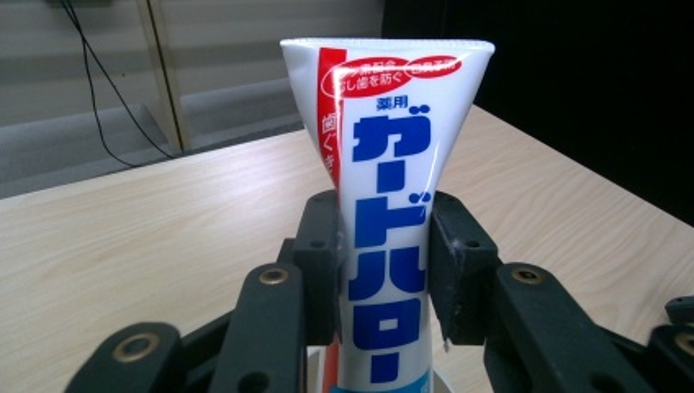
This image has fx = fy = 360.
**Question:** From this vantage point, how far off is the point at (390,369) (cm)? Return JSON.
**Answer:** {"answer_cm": 9}

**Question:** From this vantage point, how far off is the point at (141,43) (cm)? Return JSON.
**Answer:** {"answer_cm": 119}

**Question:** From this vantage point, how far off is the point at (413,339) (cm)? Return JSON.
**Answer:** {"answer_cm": 9}

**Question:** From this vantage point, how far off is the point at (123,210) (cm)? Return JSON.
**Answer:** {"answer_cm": 32}

